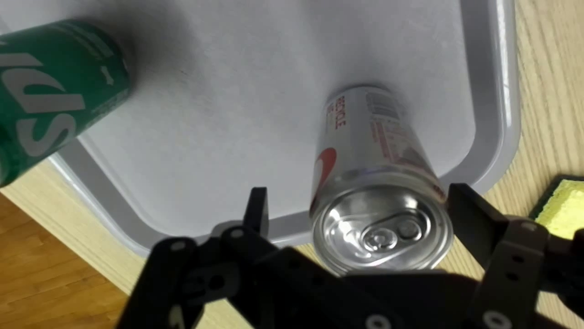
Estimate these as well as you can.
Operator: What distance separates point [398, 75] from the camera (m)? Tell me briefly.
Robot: Point [398, 75] lies at roughly 0.201 m from the camera.
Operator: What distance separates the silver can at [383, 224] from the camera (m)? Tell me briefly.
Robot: The silver can at [383, 224] lies at roughly 0.130 m from the camera.
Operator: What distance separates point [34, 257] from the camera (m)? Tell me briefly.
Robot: Point [34, 257] lies at roughly 1.483 m from the camera.
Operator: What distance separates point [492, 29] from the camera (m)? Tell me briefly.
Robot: Point [492, 29] lies at roughly 0.172 m from the camera.
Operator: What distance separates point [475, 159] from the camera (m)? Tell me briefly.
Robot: Point [475, 159] lies at roughly 0.219 m from the camera.
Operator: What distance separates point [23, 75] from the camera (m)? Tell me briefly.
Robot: Point [23, 75] lies at roughly 0.141 m from the camera.
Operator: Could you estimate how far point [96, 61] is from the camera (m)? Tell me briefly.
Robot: Point [96, 61] sits 0.180 m from the camera.
